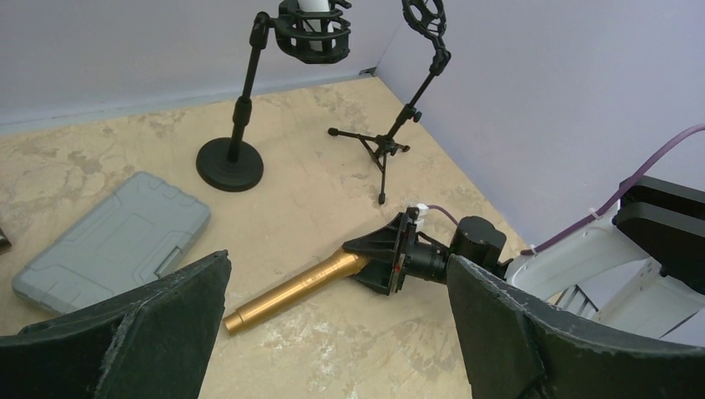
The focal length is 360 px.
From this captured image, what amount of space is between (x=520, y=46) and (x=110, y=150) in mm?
771

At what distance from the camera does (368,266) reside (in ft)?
1.833

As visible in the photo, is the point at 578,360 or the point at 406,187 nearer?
the point at 578,360

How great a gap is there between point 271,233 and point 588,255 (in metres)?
0.440

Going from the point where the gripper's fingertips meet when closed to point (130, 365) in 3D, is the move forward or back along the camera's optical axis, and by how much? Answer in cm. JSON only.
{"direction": "back", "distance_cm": 6.9}

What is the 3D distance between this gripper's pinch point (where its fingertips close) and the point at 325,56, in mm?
323

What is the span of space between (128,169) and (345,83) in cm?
53.8

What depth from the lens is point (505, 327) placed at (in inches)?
3.63

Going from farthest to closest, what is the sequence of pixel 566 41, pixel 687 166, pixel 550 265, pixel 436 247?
pixel 566 41 > pixel 687 166 > pixel 436 247 > pixel 550 265

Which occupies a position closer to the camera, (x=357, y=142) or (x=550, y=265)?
(x=550, y=265)

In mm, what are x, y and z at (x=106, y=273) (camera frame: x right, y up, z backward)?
(-286, -81, -402)

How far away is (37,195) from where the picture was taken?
461mm

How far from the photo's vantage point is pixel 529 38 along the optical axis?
0.709 metres

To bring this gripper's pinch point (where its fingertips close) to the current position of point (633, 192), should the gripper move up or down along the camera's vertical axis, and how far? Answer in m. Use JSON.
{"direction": "up", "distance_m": 0.036}

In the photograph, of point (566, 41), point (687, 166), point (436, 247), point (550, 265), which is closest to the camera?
point (550, 265)

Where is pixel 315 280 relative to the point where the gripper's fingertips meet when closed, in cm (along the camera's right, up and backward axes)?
(-5.3, -8.8, -36.6)

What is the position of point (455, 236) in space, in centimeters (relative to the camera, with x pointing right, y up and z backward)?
(14.1, -4.9, -51.8)

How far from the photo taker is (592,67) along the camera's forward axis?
0.650 meters

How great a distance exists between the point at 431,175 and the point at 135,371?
78.1 cm

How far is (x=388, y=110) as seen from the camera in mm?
901

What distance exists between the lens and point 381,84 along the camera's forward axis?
958 mm

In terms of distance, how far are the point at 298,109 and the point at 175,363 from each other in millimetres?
715

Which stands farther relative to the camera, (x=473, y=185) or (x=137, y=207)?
(x=473, y=185)

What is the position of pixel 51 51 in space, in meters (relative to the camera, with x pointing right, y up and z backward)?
(-0.411, 0.201, -0.473)

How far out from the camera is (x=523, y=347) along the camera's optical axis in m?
0.084

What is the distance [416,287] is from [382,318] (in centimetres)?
9.6

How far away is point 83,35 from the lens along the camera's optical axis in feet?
1.572
